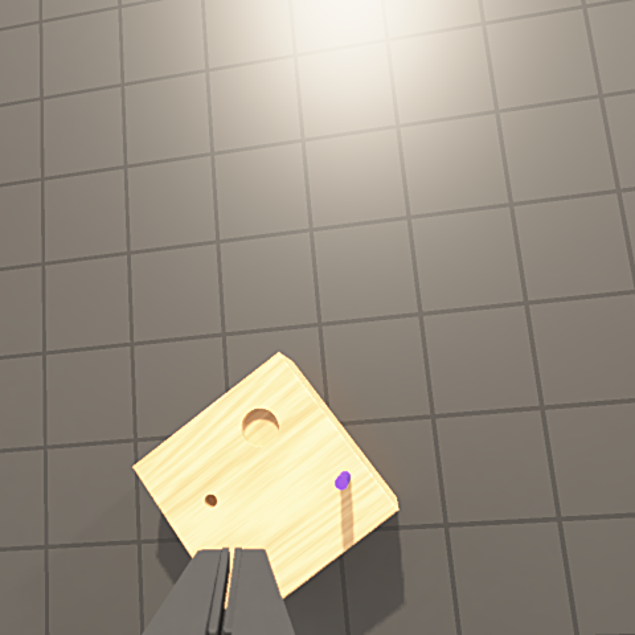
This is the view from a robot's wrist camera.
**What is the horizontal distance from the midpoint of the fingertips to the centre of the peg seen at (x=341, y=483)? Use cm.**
1.9 centimeters.

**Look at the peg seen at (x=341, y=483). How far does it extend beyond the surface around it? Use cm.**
2.2 centimeters.

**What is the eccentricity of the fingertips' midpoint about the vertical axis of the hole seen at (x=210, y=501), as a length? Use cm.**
3.1 centimeters.

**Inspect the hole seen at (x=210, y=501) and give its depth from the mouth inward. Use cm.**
0.5 centimeters.

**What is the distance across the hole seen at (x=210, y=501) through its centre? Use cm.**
0.5 centimeters.

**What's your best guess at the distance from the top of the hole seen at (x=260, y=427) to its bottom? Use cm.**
0.4 centimeters.

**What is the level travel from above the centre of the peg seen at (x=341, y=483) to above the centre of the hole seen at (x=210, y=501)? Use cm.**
5.0 centimeters.

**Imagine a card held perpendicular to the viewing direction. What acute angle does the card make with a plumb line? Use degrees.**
79 deg.

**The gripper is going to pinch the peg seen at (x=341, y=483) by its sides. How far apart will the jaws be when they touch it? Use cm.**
0.4 centimeters.

